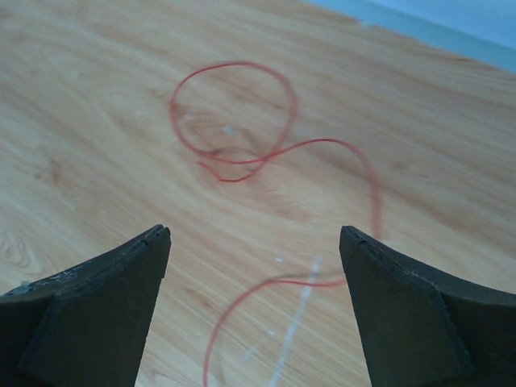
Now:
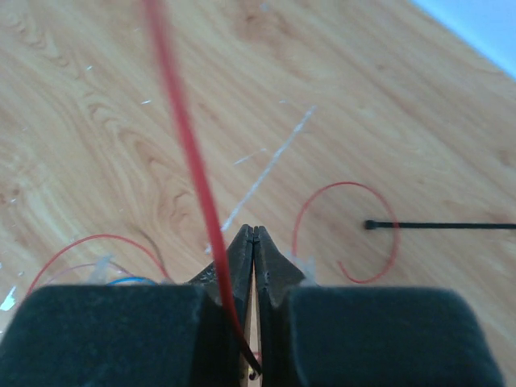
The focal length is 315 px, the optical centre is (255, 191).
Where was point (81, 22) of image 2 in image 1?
[52, 222]
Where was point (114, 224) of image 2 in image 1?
out of view
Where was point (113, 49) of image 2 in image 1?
[88, 245]
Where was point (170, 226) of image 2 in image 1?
out of view
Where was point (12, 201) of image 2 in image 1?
out of view
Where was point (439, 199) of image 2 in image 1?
out of view
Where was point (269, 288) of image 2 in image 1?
on the gripper
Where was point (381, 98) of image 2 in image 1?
[410, 215]
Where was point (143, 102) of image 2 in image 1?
hidden
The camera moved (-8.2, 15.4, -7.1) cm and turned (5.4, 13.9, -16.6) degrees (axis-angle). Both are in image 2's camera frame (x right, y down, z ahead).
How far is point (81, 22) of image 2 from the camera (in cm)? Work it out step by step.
Same point in image 1: (52, 222)
Lens distortion: small
Corrected for the turn = (52, 222) rotated by (-5.4, -13.9, 16.6) degrees = (-85, 176)
Shift in x = -85 - 81 = -166 px
Pixels from centre = -85 - 255 = -340 px
Depth = (focal length * move right - pixels from centre * move ahead) / shift = (315 * (-8.2) - (-340) * (-7.1)) / (-166) = (-2583 - 2414) / (-166) = -4997 / (-166) = 30.1 cm
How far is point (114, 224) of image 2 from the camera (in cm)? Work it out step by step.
Same point in image 1: out of view, so can't triangulate
Depth ~ 25.2 cm
